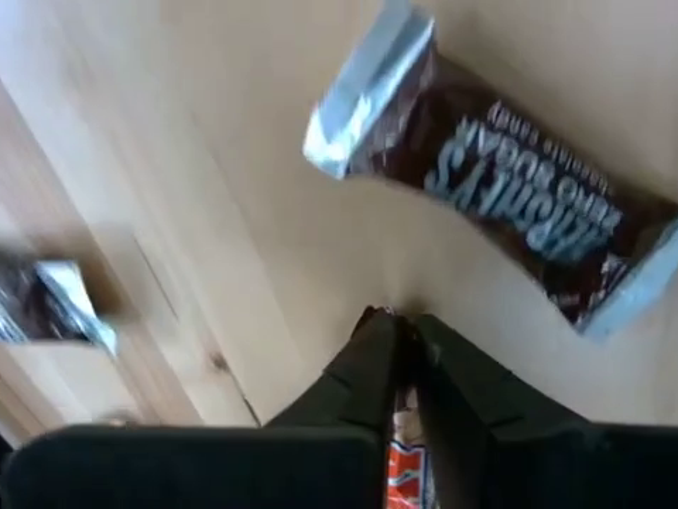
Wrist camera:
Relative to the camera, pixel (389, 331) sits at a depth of 4 inches.
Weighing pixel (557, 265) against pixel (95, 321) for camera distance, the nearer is pixel (557, 265).
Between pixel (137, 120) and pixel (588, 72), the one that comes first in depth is pixel (588, 72).
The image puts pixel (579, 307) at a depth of 3 inches.
